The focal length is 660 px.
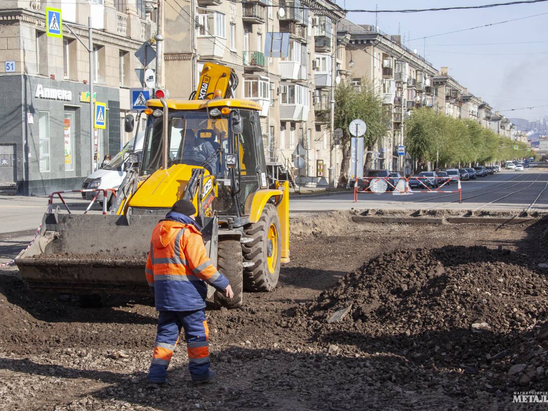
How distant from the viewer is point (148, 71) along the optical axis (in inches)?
782

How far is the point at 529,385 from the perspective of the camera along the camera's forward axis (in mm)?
5198

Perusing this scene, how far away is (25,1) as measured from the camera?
2772cm

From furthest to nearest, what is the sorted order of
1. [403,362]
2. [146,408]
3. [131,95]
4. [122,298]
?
[131,95], [122,298], [403,362], [146,408]

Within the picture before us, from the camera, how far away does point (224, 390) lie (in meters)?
5.37

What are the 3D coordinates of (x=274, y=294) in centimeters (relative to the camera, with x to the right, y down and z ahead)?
(0, 126, 938)

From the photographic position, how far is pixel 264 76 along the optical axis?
153ft

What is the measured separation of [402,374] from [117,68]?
102ft

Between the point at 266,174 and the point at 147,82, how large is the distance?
10.9m

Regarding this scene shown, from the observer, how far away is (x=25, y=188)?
93.9 ft

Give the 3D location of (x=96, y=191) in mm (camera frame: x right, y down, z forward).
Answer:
(-2523, -205, 9317)

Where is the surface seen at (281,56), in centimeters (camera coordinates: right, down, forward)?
(52, -993, 4381)

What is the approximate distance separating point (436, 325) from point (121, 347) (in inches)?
129

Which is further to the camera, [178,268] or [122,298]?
[122,298]

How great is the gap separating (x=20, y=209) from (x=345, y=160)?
3499cm

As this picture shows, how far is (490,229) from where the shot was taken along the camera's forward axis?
18992mm

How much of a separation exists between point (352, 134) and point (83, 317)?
20096mm

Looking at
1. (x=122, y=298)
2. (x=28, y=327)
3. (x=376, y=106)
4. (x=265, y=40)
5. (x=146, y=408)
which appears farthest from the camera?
(x=376, y=106)

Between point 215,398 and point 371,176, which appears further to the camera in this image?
point 371,176

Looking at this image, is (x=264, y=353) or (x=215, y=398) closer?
(x=215, y=398)

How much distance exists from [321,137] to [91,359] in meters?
56.3

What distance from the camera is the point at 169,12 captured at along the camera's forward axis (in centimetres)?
3774

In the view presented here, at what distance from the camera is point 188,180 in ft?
26.3
